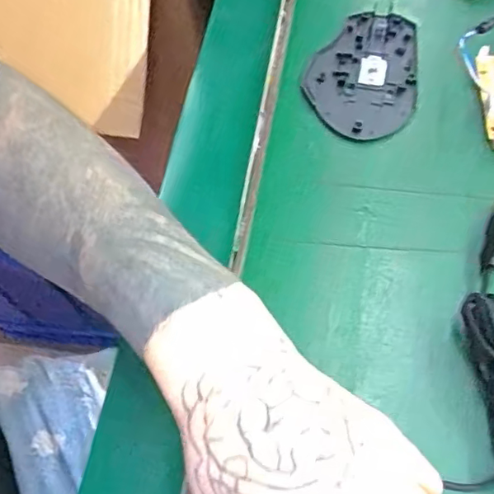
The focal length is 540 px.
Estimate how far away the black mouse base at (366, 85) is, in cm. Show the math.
Opposite edges: (359, 13), (359, 142)
Actual size ≈ 8.7 cm
Size in pixels = 142 - 13 = 129 px
Distance = focal length × actual size / size in pixels = 540 × 8.7 / 129 = 36.4 cm
